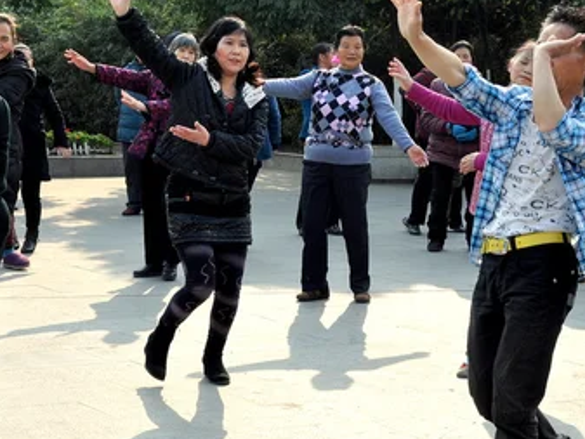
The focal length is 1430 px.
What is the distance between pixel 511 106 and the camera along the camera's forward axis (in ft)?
15.5

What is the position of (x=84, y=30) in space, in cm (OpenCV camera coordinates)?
(-377, -342, 2579)

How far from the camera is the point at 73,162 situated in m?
19.9

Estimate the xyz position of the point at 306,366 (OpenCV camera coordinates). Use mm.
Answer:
(71, 754, 7330)

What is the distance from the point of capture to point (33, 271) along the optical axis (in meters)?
10.6

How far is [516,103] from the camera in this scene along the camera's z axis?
4715mm

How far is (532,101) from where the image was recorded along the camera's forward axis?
465 centimetres

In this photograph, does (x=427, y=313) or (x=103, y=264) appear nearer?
(x=427, y=313)

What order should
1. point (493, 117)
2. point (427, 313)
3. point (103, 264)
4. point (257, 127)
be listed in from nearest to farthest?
point (493, 117)
point (257, 127)
point (427, 313)
point (103, 264)

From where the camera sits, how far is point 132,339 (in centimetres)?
793

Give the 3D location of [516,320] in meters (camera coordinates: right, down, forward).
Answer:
(0.71, 0.32, 4.53)

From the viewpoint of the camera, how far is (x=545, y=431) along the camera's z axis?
4845mm

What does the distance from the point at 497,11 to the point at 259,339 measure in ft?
58.2

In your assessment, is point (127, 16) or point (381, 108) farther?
point (381, 108)

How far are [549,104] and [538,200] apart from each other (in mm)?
383

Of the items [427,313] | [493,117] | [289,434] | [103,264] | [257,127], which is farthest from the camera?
[103,264]

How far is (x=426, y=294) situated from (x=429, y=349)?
201cm

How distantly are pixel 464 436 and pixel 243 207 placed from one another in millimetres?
1629

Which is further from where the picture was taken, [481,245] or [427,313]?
[427,313]

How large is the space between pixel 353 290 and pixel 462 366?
2.38 meters

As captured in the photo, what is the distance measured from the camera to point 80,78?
25177 mm

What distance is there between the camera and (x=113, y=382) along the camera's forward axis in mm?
6818

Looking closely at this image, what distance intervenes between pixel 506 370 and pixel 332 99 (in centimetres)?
515
